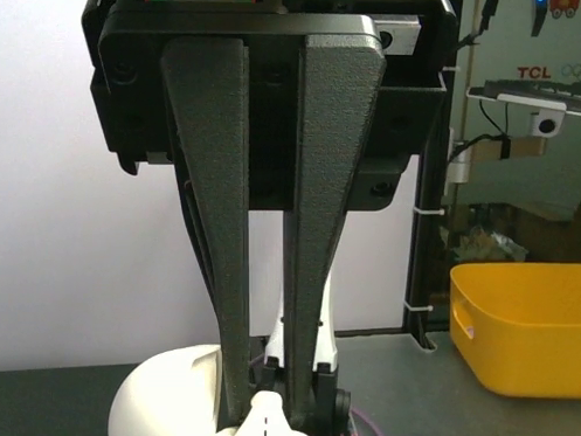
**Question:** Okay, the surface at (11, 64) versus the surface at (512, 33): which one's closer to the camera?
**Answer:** the surface at (11, 64)

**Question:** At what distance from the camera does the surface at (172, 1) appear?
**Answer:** 122 mm

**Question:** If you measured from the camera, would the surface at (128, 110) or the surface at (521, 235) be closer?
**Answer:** the surface at (128, 110)

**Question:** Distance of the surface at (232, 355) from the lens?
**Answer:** 122 mm

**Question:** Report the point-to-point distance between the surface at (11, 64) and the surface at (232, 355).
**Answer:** 667 mm

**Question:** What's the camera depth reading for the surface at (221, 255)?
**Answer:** 118 mm

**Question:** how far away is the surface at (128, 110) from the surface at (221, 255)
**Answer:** 54 mm

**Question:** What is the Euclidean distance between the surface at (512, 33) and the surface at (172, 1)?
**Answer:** 2774 mm

